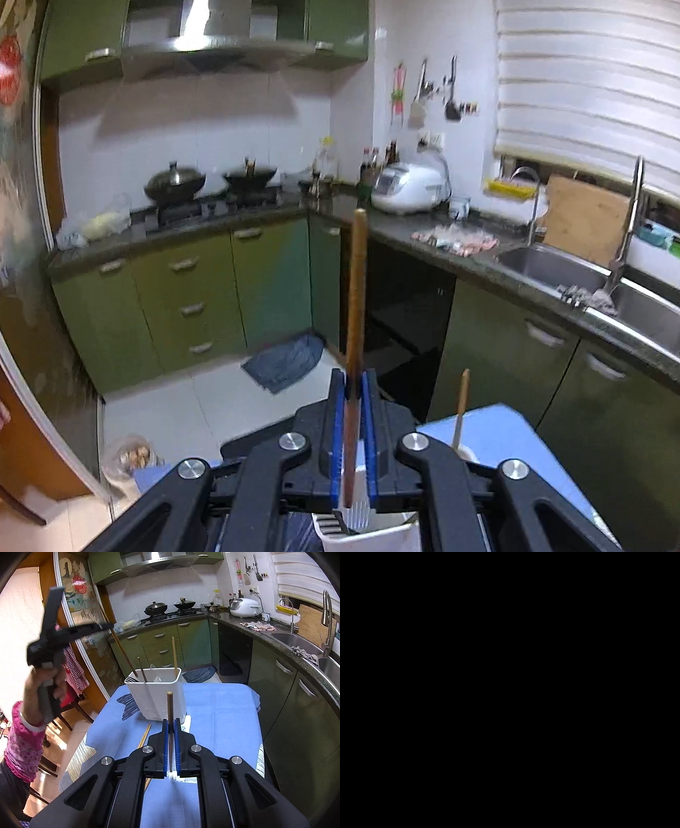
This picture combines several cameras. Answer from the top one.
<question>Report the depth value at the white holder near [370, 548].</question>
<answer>Around 19.3 cm</answer>
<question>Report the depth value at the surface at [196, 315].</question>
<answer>Around 141.8 cm</answer>
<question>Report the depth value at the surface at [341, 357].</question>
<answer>Around 166.2 cm</answer>
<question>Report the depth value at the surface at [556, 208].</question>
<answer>Around 102.4 cm</answer>
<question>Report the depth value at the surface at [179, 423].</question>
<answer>Around 123.3 cm</answer>
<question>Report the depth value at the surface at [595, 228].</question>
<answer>Around 89.0 cm</answer>
